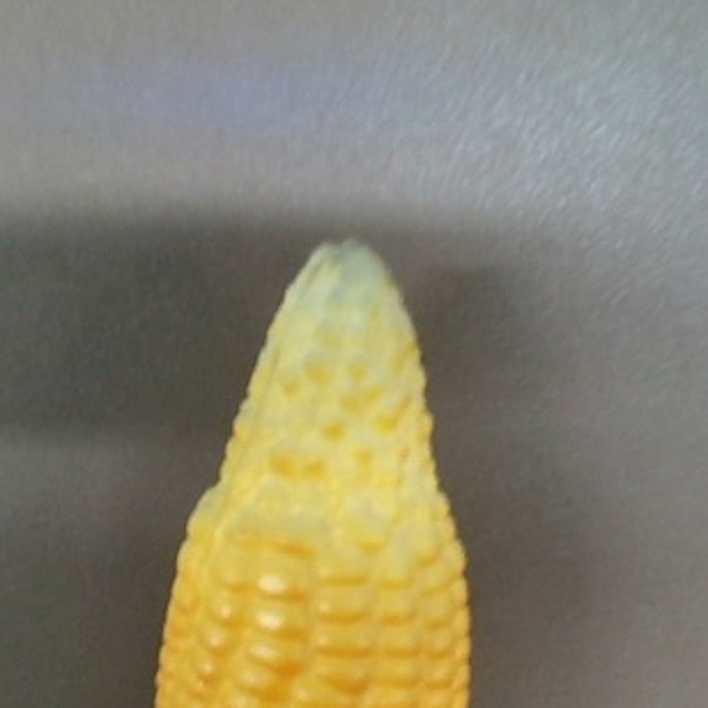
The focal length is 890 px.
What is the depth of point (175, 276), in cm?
12.8
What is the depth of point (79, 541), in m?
0.139
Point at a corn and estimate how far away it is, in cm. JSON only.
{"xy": [318, 693], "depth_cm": 10.6}
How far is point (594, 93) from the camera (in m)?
0.121
